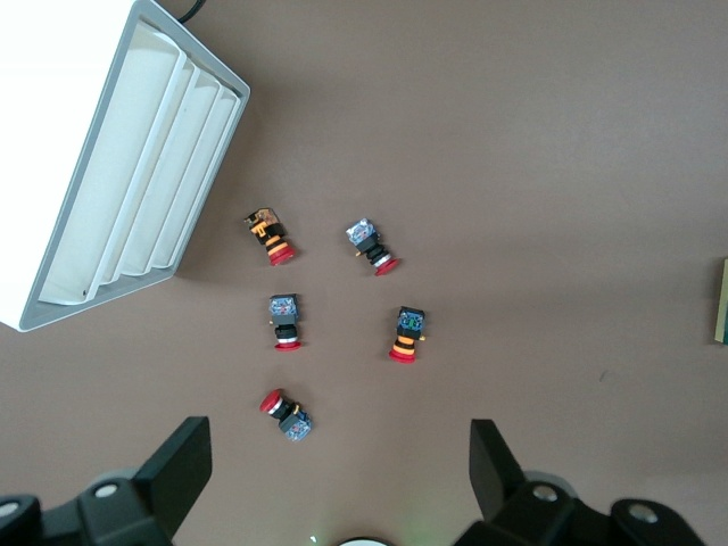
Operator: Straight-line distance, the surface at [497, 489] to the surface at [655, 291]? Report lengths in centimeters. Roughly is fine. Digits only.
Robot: 64
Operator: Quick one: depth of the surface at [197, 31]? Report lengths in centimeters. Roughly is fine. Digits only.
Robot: 57
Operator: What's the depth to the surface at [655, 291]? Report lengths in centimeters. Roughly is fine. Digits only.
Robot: 63
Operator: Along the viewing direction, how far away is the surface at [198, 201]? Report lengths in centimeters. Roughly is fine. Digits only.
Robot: 59
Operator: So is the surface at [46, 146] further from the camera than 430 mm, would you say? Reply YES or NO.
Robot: NO
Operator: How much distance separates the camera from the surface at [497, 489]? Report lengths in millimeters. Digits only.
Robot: 117
